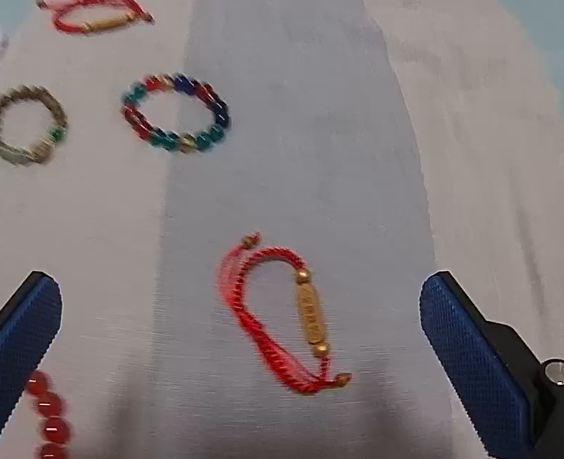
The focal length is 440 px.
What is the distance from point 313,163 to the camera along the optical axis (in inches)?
10.00

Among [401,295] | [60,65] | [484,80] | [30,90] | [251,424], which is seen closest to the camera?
[251,424]

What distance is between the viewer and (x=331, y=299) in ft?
0.723

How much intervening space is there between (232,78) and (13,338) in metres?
0.234

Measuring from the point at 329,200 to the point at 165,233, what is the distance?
0.299ft

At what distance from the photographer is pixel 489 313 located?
22.2 centimetres

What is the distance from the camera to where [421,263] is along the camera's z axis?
23.3 centimetres

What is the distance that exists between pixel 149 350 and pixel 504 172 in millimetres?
235

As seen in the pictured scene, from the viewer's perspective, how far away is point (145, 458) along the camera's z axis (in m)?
0.179

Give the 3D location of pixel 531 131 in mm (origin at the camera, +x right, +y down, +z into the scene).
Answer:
(183, -63, 280)

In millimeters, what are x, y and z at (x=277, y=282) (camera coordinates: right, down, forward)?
(-2, 27, 222)

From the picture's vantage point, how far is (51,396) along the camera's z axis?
0.596ft

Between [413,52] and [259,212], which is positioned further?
[413,52]

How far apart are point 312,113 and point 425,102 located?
0.082m

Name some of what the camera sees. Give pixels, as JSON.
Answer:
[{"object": "red bead bracelet", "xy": [29, 438]}]

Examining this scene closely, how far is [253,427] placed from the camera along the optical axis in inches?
7.53

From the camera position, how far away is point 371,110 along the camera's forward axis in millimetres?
276

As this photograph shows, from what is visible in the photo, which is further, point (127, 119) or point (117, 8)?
point (117, 8)
